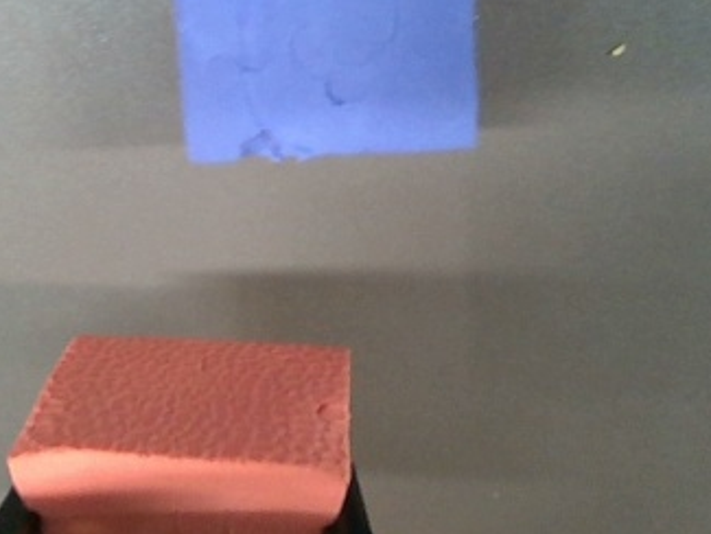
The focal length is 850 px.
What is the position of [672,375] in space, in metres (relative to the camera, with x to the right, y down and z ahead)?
(0.091, 0.031, 0.263)

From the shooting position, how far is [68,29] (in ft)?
0.724

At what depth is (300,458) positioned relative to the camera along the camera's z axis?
13.9 cm

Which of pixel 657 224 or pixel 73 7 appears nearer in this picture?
pixel 73 7

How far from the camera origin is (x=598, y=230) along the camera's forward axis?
0.813 feet

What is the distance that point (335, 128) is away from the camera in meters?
0.174

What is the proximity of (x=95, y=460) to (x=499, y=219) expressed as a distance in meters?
0.145

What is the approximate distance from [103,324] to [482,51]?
133mm

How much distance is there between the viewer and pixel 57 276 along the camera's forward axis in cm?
24.2

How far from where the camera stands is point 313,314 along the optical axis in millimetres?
250

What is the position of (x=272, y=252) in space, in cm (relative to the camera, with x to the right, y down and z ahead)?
(-2.4, -0.4, 24.4)

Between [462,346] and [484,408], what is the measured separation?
21 millimetres

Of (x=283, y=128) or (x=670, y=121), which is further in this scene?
(x=670, y=121)

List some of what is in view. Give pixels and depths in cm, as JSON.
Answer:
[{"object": "orange block", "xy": [187, 449], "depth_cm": 13.8}, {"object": "purple cube", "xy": [324, 7], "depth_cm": 16.8}]

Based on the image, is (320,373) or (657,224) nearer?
(320,373)

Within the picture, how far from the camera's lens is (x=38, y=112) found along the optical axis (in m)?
0.227

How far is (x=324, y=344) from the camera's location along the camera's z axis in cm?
25.3

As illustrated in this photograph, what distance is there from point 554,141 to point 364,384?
0.089m
